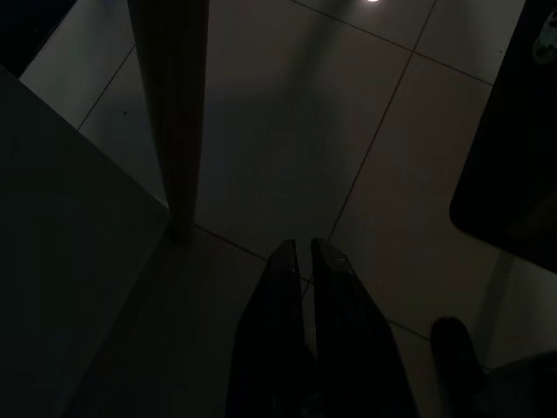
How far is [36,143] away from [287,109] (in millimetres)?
586

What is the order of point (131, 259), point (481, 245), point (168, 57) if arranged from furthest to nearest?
1. point (481, 245)
2. point (131, 259)
3. point (168, 57)

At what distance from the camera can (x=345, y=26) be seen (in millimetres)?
845

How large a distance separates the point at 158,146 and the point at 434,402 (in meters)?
0.675

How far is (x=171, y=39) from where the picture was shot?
0.218m

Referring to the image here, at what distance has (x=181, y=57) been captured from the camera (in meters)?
0.235

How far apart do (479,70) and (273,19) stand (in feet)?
1.686

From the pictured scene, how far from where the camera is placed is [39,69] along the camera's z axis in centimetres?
79.7

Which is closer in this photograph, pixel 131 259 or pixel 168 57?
pixel 168 57

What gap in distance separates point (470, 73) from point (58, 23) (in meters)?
0.997

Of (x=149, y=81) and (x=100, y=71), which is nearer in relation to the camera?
(x=149, y=81)

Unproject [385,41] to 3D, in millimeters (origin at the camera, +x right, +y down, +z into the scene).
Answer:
(263, -411, 840)

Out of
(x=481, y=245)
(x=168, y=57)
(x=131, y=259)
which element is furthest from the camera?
(x=481, y=245)

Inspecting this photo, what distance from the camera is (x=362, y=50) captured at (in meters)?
0.834

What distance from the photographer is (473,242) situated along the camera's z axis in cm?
73.1

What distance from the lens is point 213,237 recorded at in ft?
2.334

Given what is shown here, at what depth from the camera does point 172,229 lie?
629mm

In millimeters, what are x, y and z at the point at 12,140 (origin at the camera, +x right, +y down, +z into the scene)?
(-201, -52, 260)

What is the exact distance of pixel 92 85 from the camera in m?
0.795

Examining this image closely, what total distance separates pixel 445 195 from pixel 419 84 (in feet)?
0.906

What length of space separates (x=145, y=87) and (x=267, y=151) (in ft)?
1.651

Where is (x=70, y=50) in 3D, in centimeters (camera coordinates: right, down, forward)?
(-49.0, -37.5, 81.0)

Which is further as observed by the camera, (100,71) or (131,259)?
(100,71)
